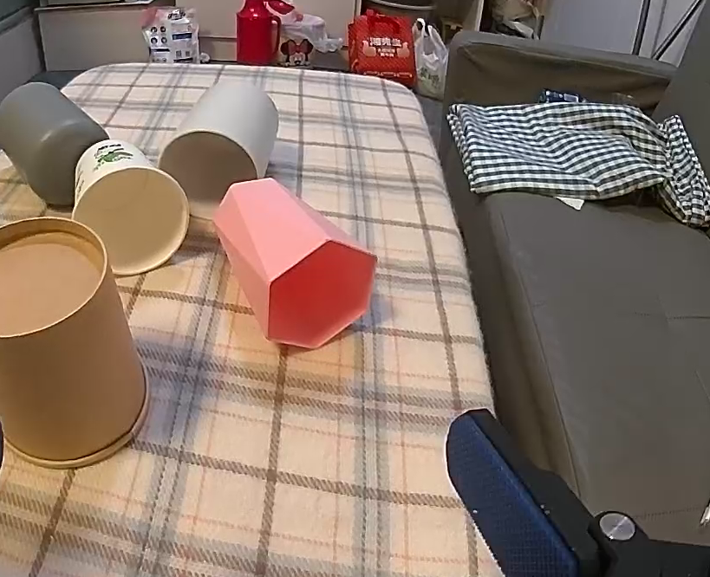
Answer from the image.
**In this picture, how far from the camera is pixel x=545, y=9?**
1.966 m.

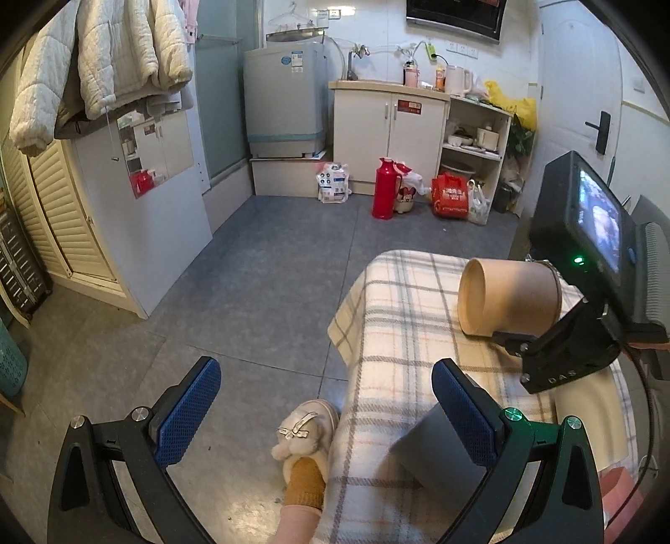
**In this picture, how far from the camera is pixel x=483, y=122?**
1.323 m.

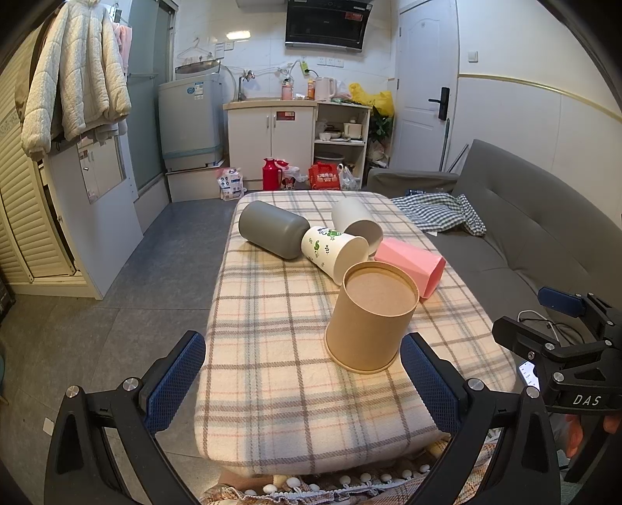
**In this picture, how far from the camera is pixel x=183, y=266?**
1.158 m.

